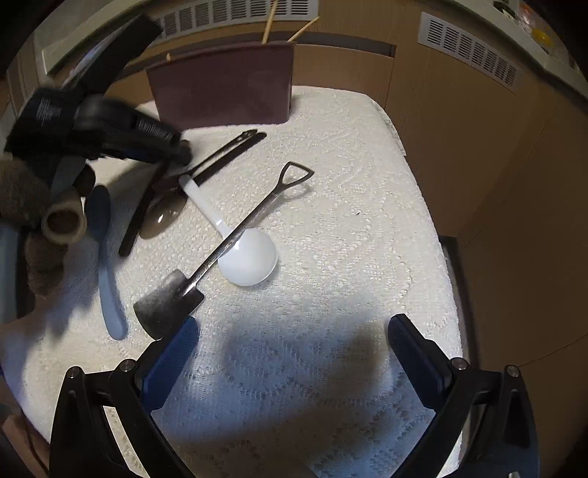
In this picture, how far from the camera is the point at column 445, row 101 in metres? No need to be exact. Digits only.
0.33
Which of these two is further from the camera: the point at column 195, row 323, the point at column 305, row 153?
point at column 305, row 153
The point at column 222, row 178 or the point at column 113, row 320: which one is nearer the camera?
point at column 113, row 320
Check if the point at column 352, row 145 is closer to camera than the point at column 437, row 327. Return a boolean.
False
